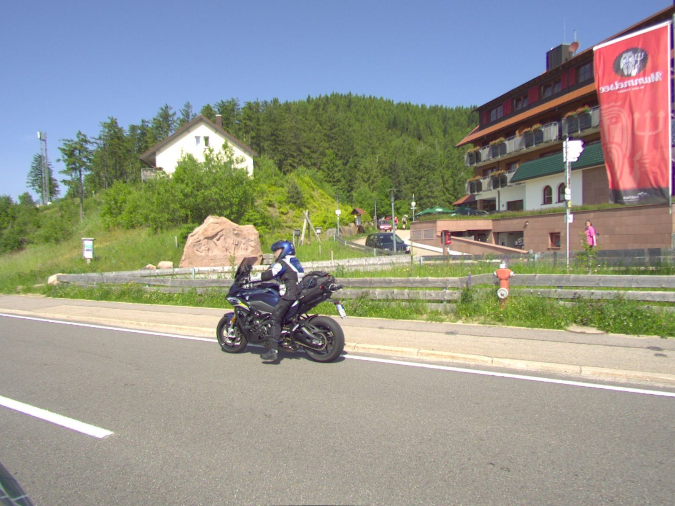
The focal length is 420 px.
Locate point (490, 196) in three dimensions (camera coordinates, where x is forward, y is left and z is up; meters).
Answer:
(44.75, -15.88, 5.72)

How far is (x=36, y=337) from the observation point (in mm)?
7901

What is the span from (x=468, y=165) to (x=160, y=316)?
135 feet

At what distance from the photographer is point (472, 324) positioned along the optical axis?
24.8 ft

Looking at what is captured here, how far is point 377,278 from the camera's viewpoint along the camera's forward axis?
891cm

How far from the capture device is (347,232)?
37.4 m

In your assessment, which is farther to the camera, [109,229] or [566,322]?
[109,229]

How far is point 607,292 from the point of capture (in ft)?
24.4

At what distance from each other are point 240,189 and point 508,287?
1937cm

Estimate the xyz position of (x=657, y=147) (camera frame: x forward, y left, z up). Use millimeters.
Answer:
(9957, -7313, 2357)

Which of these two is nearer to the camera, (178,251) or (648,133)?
(648,133)

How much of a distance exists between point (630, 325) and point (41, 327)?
11473 millimetres

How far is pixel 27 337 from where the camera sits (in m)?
7.96

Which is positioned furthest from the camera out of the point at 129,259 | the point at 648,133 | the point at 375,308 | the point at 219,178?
the point at 219,178

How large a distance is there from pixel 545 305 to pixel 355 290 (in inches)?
161

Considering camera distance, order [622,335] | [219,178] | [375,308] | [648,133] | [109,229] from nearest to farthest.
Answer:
[375,308] → [622,335] → [648,133] → [219,178] → [109,229]

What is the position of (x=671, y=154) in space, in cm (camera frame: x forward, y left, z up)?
(982, -752, 217)

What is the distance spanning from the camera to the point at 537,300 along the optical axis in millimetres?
7763

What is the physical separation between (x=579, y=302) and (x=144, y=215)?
2825cm

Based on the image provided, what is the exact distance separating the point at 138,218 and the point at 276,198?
12.7 metres

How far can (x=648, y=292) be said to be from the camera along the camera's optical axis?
7.11m

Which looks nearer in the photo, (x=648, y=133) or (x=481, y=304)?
(x=481, y=304)

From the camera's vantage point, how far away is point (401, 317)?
27.2ft
